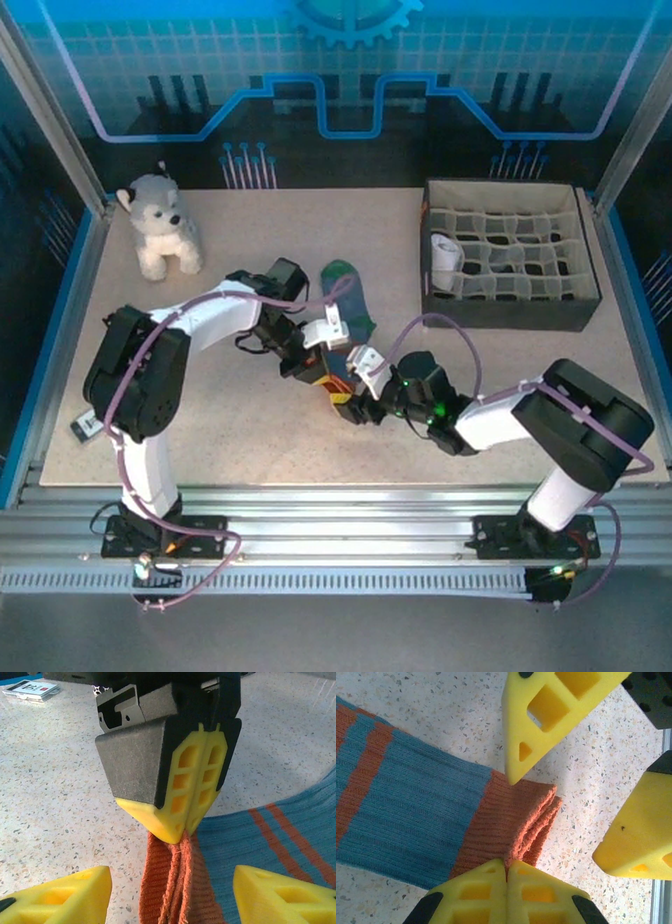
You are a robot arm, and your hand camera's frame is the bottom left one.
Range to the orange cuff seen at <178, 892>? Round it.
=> 10 centimetres.
